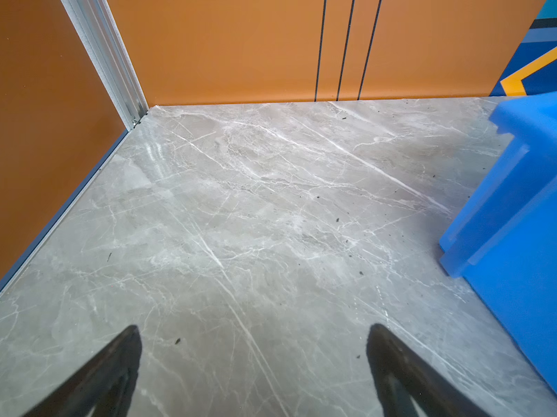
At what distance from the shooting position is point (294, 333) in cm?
16.8

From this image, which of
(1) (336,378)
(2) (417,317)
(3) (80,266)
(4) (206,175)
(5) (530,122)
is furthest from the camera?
(4) (206,175)

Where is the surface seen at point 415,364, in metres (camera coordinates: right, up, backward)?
(0.042, -0.045, -0.077)

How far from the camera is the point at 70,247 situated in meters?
0.212

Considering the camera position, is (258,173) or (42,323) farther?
(258,173)

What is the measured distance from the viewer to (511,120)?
13.1 centimetres

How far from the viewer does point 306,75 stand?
0.394 meters

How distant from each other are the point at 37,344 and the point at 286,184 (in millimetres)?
246

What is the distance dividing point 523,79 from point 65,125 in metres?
0.690

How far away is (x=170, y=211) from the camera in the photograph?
23.9 cm

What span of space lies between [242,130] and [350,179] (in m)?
0.168

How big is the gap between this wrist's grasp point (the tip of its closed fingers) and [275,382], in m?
0.077

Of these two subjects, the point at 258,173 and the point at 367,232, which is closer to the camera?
the point at 367,232

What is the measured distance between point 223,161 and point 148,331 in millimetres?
191

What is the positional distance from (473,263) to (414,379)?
0.128 metres

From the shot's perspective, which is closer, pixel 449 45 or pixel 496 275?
pixel 496 275

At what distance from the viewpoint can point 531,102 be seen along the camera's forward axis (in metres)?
0.134

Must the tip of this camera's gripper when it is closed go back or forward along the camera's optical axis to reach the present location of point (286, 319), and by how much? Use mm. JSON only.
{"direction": "forward", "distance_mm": 79}

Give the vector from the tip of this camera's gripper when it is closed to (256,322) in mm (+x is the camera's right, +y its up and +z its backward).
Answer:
(-7, -28, -77)

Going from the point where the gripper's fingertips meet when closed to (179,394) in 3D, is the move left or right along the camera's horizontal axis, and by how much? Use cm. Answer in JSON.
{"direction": "left", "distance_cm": 5.3}

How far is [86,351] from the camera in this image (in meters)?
0.157

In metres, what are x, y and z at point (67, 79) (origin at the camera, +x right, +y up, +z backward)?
(-0.300, 0.172, -0.301)

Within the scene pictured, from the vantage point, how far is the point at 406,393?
0.274ft

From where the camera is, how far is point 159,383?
0.483 ft

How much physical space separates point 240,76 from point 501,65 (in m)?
0.400

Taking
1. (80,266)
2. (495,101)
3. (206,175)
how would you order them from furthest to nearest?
(495,101), (206,175), (80,266)

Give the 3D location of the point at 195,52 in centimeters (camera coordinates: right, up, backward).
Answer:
(-13.5, 23.7, -36.6)
